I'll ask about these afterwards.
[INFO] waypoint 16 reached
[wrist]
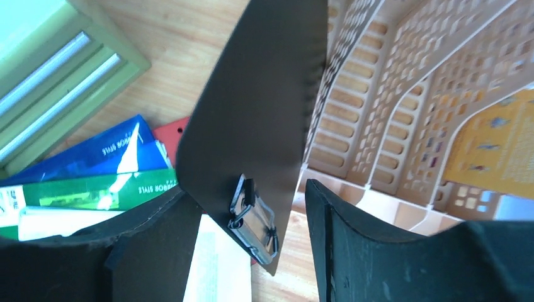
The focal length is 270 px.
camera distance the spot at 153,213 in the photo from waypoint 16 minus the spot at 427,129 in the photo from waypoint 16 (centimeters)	-29
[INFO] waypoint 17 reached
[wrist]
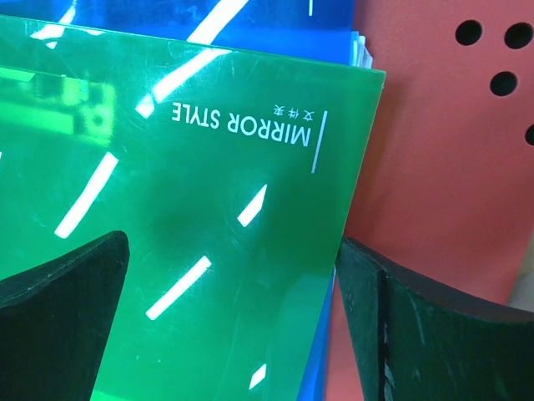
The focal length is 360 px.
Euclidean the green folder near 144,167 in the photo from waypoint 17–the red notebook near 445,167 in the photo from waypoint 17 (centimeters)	12
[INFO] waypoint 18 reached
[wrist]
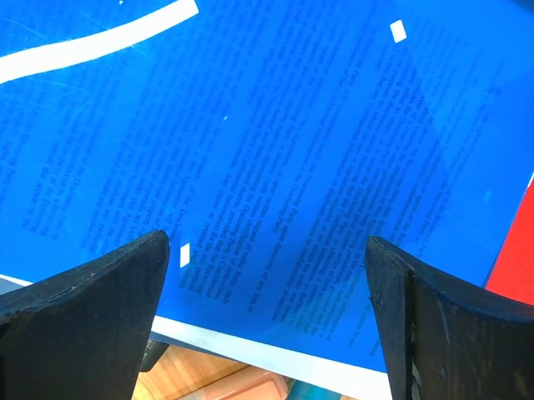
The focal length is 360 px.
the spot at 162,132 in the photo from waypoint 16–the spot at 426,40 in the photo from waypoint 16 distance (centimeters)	35
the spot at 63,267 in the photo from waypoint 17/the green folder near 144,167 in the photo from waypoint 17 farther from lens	green folder near 144,167 in the photo from waypoint 17
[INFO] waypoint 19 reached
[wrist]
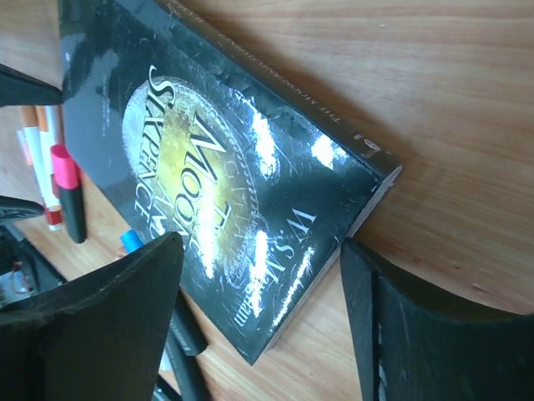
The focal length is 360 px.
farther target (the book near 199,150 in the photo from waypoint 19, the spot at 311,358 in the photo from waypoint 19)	spot at 311,358 in the photo from waypoint 19
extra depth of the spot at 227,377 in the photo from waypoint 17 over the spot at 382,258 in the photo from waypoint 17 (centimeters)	6
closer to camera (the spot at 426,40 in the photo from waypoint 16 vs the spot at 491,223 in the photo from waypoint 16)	spot at 491,223 in the photo from waypoint 16
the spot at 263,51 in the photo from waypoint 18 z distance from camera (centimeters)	16
